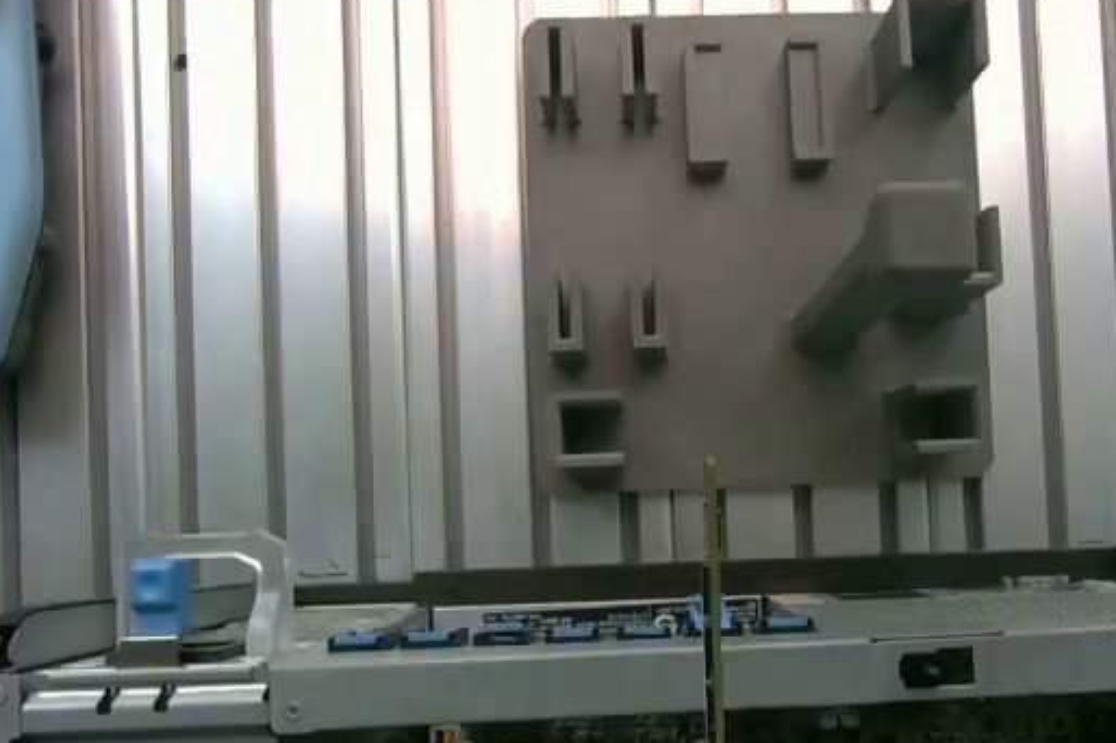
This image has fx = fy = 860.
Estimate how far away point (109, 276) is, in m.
0.387
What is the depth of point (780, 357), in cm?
39.0
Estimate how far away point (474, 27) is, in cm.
39.8
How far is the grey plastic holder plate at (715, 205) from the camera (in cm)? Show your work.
Real size ~ 21.5 cm
Opposite edges: (750, 18), (760, 485)
Size in pixels = sqrt((760 - 750)**2 + (485 - 18)**2) = 467 px
Distance from the camera = focal length * real size / size in pixels = 860 * 21.5 / 467 = 39.6 cm
